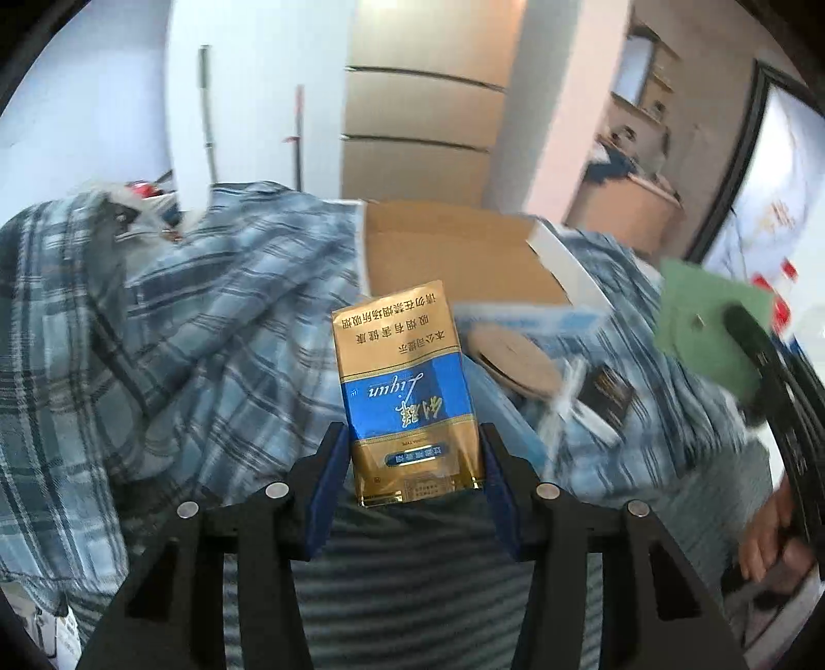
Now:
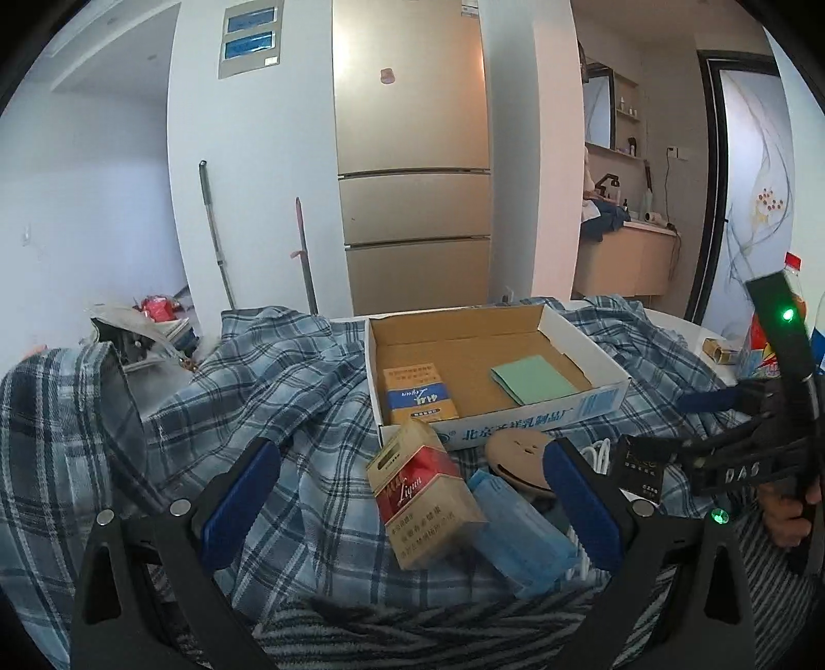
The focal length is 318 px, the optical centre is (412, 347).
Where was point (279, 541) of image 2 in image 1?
[252, 412]
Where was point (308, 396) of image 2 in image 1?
[294, 267]
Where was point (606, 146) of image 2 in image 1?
[631, 101]
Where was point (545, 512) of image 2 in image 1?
[519, 408]
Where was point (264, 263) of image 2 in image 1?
[254, 148]
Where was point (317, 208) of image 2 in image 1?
[317, 97]
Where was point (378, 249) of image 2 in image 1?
[376, 143]
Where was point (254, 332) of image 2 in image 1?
[244, 204]
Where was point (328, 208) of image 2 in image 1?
[329, 99]
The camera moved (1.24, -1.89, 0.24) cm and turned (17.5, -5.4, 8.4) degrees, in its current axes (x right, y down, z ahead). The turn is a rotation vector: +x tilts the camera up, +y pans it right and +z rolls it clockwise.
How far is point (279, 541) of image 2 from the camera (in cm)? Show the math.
Match in image 1: (252, 412)
Lens distortion: too large to triangulate
Depth by eye ≈ 17.3 cm
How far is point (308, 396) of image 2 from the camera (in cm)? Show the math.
Match in image 1: (294, 267)
Lens distortion: too large to triangulate
Depth by eye ≈ 28.2 cm
